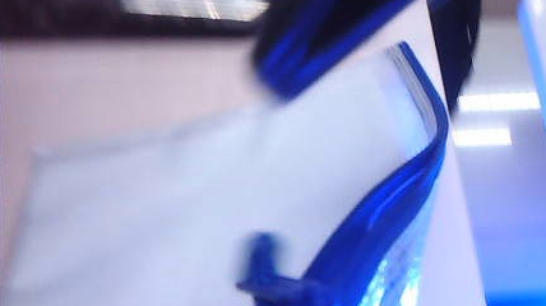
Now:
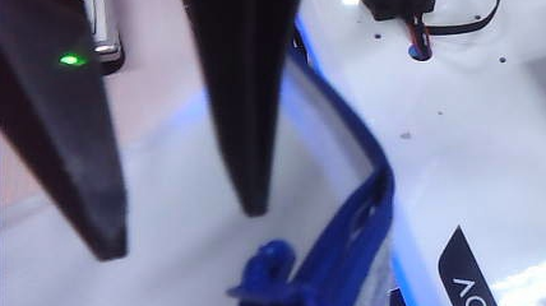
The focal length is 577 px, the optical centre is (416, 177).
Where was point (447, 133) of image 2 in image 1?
out of view
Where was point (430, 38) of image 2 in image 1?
out of view
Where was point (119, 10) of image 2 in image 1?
out of view
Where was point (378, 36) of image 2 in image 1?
out of view
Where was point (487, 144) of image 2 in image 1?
out of view
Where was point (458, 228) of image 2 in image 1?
out of view
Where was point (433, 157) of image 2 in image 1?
out of view
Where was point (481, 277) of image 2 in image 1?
out of view
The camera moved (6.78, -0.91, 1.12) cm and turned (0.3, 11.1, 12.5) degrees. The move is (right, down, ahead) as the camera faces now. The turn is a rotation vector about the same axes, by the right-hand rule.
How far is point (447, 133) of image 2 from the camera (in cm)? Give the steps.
Same point in image 1: out of view, so can't triangulate
Depth ≈ 43.3 cm
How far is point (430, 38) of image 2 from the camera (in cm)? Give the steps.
Same point in image 1: out of view, so can't triangulate
Depth ≈ 48.3 cm
